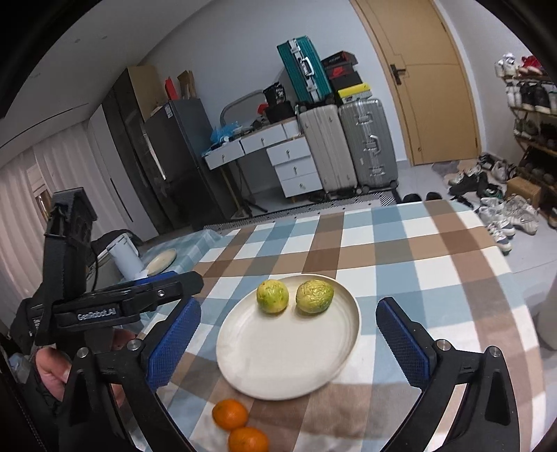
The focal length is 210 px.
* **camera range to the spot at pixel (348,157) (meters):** 1.649
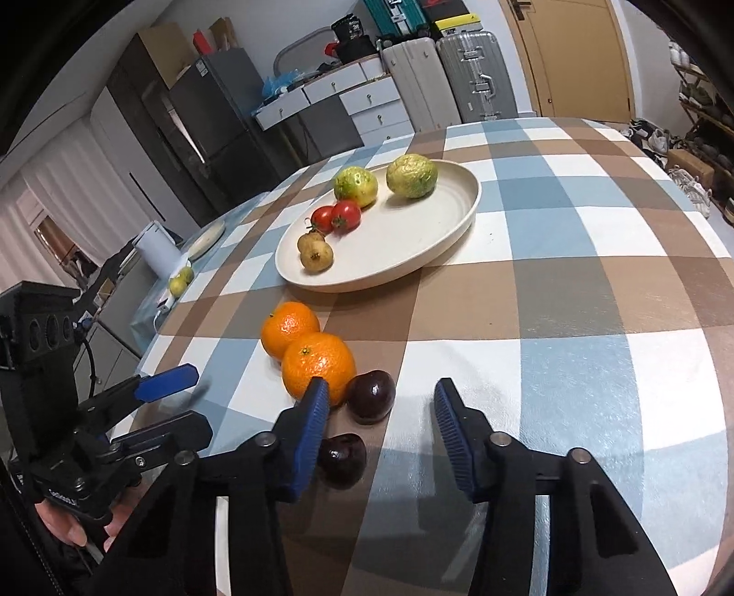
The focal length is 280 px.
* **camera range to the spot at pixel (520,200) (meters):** 0.220
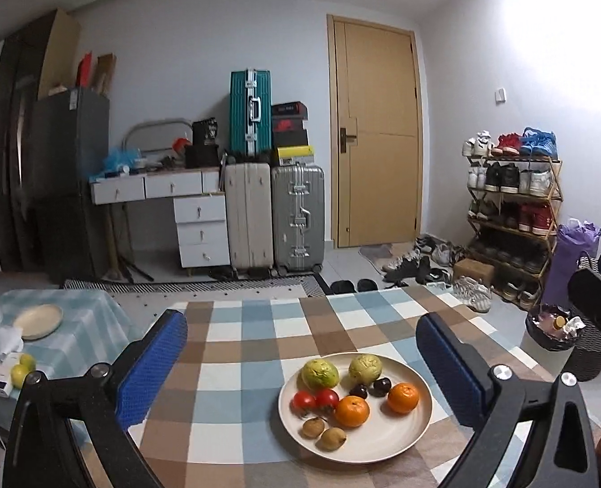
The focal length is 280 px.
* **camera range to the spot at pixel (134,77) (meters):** 2.047
